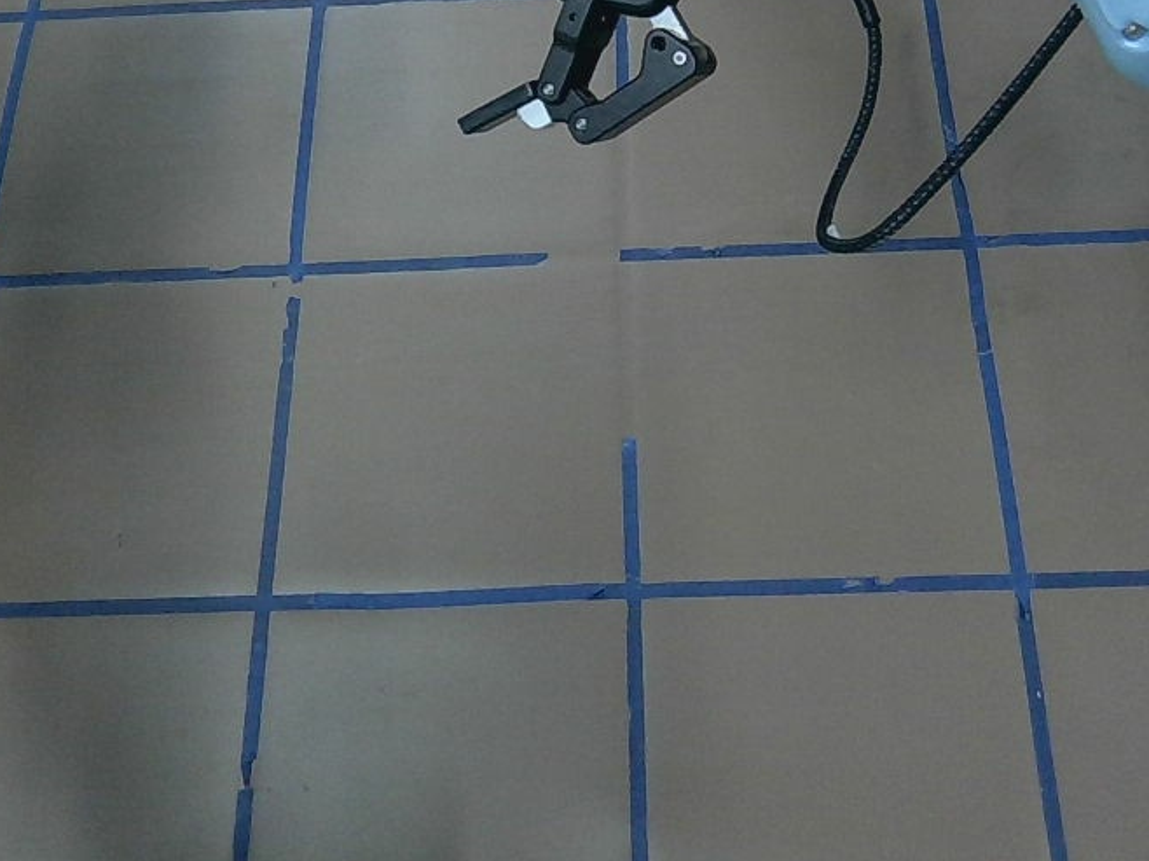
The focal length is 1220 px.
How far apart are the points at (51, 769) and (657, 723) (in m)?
0.38
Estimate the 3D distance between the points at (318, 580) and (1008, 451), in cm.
46.2
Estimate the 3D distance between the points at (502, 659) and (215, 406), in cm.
27.0
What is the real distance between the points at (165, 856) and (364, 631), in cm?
17.2
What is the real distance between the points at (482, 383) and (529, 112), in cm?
39.0
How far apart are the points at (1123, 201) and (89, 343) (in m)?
0.75
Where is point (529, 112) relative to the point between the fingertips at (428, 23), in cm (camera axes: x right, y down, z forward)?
4.3, 4.0, -1.9
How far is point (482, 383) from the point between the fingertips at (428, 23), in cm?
38.6
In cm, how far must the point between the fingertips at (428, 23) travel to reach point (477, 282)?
38.7
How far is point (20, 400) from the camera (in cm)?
86.6
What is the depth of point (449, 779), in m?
0.74
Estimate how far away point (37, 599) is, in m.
0.80
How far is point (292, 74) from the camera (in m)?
0.96
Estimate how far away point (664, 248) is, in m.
0.88
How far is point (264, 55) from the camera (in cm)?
97.9
